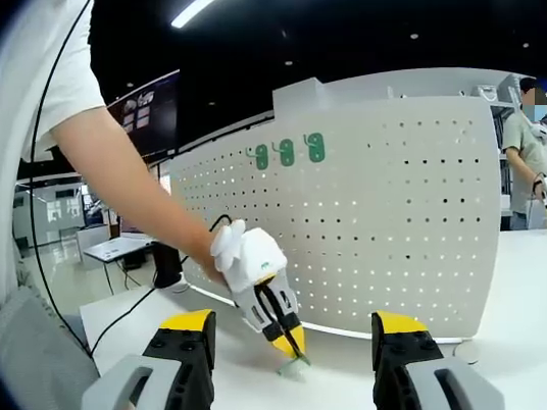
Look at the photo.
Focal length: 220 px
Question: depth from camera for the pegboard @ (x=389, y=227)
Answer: About 26.3 centimeters

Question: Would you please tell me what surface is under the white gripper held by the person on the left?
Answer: The white gripper is above a white tabletop.

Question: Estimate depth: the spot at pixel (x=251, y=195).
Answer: About 39.5 centimeters

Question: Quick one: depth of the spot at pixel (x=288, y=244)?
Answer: About 36.0 centimeters

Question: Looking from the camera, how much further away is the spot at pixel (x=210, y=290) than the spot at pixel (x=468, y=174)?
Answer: About 32.6 centimeters

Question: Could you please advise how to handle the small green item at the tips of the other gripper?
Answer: Pinch it gently but securely.

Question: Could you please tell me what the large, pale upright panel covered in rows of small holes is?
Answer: It is a pegboard.

